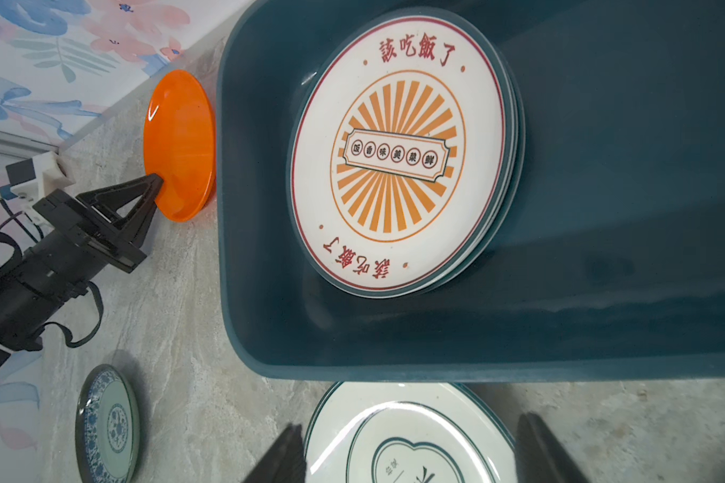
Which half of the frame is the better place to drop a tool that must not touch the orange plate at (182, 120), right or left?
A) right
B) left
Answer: A
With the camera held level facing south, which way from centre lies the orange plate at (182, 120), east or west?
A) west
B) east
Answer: B
